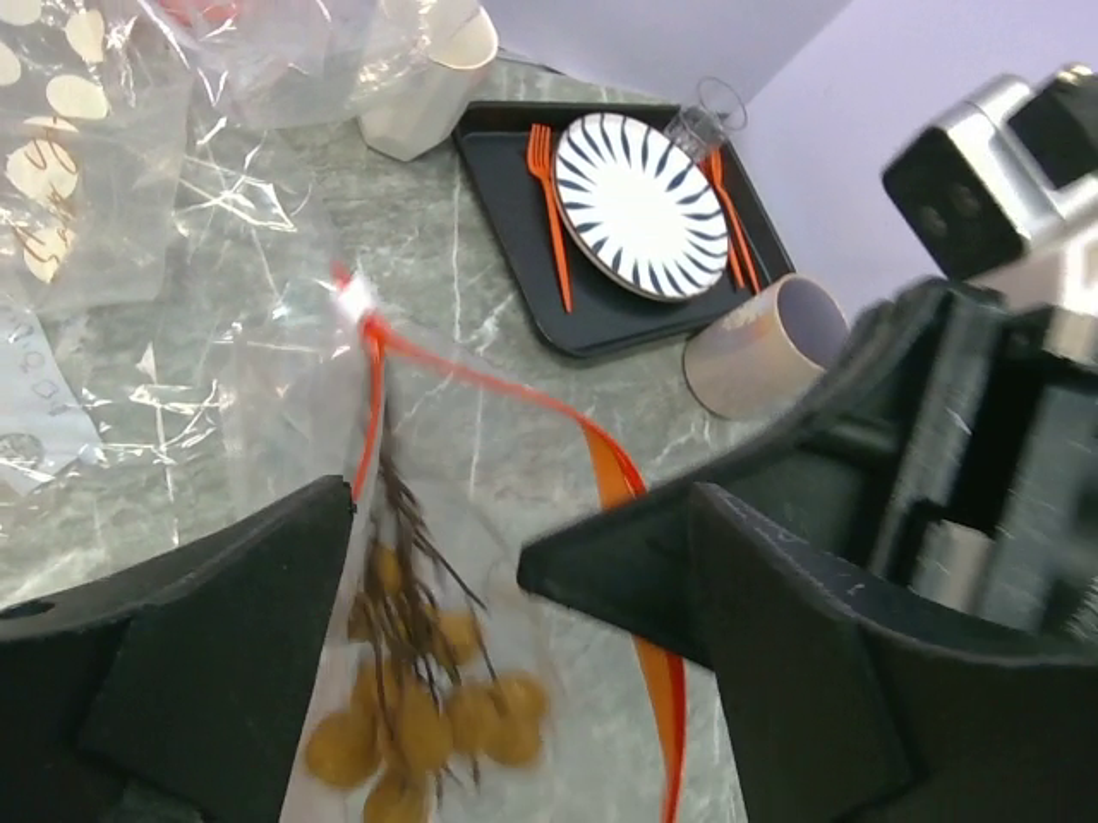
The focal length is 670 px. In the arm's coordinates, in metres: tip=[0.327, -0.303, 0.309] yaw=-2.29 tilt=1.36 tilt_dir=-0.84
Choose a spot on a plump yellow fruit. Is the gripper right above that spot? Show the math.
Plump yellow fruit: pixel (340, 750)
Spot straight below the gripper: (278, 639)
Error right in the picture ≈ 0.042 m
Error up in the picture ≈ -0.056 m
Picture right, in the arm's axes = (cos(yaw), sin(yaw)) = (cos(-2.29), sin(-2.29)) = (-0.659, -0.752)
Picture up, in the arm's axes = (-sin(yaw), cos(yaw)) = (0.752, -0.659)
Move = error right * picture right + error up * picture up = 0.042 * (-0.659, -0.752) + (-0.056) * (0.752, -0.659) = (-0.070, 0.005) m
Target = tip + move = (0.327, -0.303) + (-0.070, 0.005) = (0.257, -0.298) m
Distance to move = sqrt((-0.070)^2 + 0.005^2) = 0.070 m
Lined up (within 0.02 m)? 0.070 >= 0.02, so no
